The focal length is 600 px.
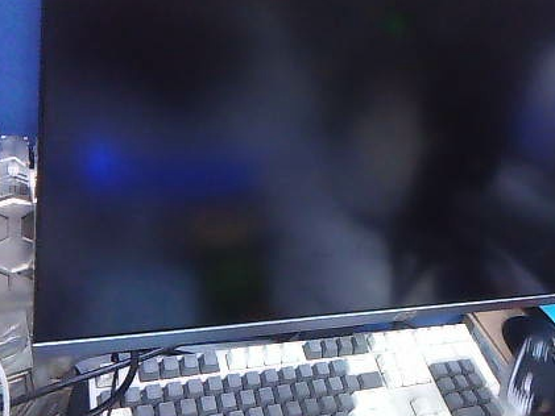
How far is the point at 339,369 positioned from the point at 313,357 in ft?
0.103

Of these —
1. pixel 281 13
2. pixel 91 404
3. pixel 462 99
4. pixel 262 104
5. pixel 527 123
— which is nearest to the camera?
pixel 281 13

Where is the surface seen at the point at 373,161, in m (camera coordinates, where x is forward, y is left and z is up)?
(0.418, -0.068, 0.033)

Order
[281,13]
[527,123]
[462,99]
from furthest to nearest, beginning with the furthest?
[527,123]
[462,99]
[281,13]

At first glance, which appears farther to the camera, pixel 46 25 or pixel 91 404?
pixel 91 404

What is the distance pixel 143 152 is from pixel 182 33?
0.076m

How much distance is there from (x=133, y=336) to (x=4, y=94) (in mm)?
208

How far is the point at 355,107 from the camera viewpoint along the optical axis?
1.260 ft

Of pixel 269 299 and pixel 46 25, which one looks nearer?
pixel 46 25

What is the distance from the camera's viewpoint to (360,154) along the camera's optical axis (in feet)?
1.345

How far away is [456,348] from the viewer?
0.713 m

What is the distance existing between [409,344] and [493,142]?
33.2 centimetres

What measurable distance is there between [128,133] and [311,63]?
11.3cm

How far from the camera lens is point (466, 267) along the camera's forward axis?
0.533 metres

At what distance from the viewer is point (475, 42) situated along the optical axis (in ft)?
1.252

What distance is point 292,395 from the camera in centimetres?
61.3

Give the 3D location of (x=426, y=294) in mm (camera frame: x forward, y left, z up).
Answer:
(538, -136, -79)

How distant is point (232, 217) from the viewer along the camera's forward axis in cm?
41.1

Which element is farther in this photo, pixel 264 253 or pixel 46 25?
pixel 264 253

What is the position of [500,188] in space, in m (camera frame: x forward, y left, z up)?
(0.481, -0.185, 0.016)

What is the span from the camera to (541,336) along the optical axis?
2.505 ft

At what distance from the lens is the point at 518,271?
56.6 centimetres

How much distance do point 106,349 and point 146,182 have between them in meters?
0.150
